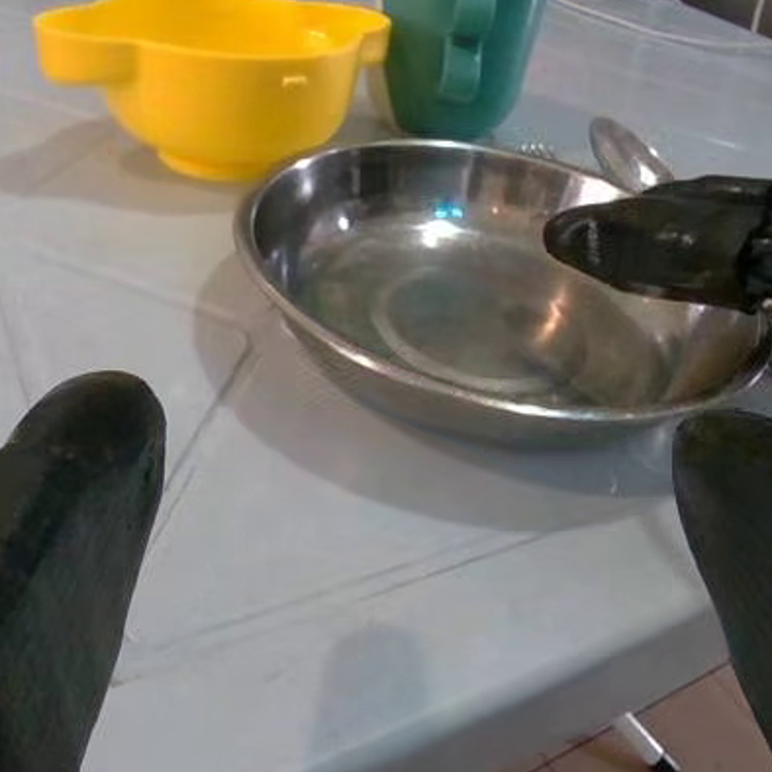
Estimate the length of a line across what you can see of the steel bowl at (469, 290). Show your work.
Real size ≈ 14.8 cm
Opposite edges: (235, 243), (769, 350)
Size in the image = √((769 − 235)² + (350 − 243)²) = 545 px
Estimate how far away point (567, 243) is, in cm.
26.1
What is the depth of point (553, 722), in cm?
17.2
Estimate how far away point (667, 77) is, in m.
0.570
